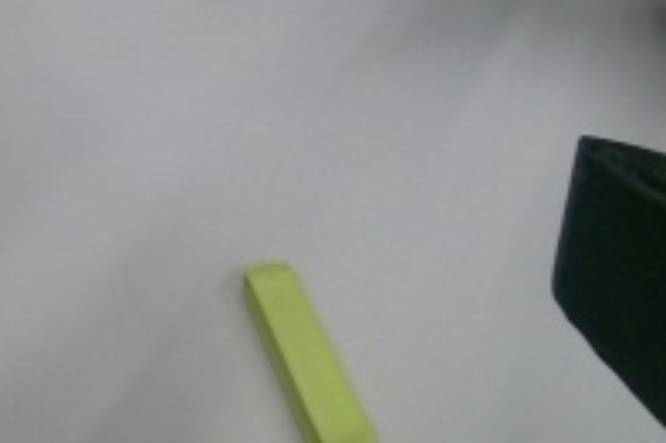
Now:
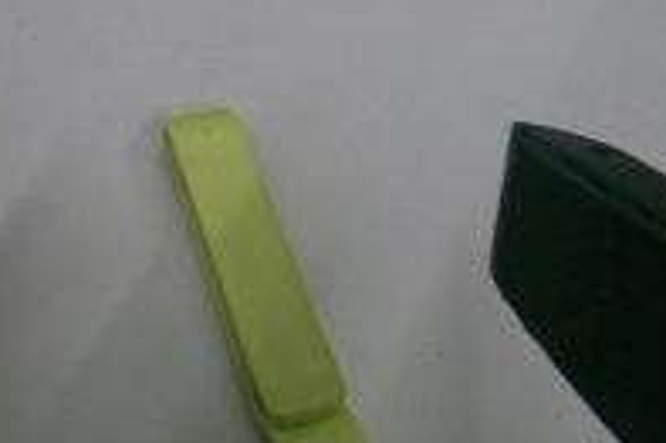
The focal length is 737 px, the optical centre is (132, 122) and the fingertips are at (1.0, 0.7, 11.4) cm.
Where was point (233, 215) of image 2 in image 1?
[294, 328]
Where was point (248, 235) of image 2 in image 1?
[306, 341]
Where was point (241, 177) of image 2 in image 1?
[299, 305]
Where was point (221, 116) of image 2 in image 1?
[281, 268]
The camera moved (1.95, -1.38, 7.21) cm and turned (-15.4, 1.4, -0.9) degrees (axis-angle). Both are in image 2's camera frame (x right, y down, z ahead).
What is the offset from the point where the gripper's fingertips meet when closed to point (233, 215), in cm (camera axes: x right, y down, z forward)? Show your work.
In image 1: (294, 328)
Lens distortion: small
Corrected for the turn = (294, 328) rotated by (15.4, -1.4, 0.9) degrees = (268, 127)
Shift in y = 127 - 215 = -88 px
Pixels from centre = 127 - 122 = 5 px
Depth = (focal length * move down - pixels from centre * move ahead) / shift = (737 * (-1.38) - 5 * 7.21) / (-88) = (-1017.06 - 36.05) / (-88) = -1053.11 / (-88) = 12.0 cm
Right of the camera = (x - centre x) * depth / focal length = (233 - 132) * 12.0 / 737 = 1.6 cm
Down from the camera = (y - centre y) * depth / focal length = (215 - 122) * 12.0 / 737 = 1.5 cm
From the fingertips = (right, down, depth) - fingertips = (1.6, 1.5, 12.0) - (1.0, 0.7, 11.4) = (0.6, 0.8, 0.6) cm
If I closed now, would that point be between the fingertips? yes
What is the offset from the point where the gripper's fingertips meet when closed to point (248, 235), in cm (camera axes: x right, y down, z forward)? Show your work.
In image 1: (306, 341)
Lens distortion: small
Corrected for the turn = (306, 341) rotated by (15.4, -1.4, 0.9) degrees = (278, 139)
Shift in y = 139 - 235 = -96 px
Pixels from centre = 139 - 122 = 17 px
Depth = (focal length * move down - pixels from centre * move ahead) / shift = (737 * (-1.38) - 17 * 7.21) / (-96) = (-1017.06 - 122.57) / (-96) = -1139.63 / (-96) = 11.9 cm
Right of the camera = (x - centre x) * depth / focal length = (248 - 132) * 11.9 / 737 = 1.9 cm
Down from the camera = (y - centre y) * depth / focal length = (235 - 122) * 11.9 / 737 = 1.8 cm
From the fingertips = (right, down, depth) - fingertips = (1.9, 1.8, 11.9) - (1.0, 0.7, 11.4) = (0.9, 1.1, 0.5) cm
If I closed now, would that point be between the fingertips? maybe
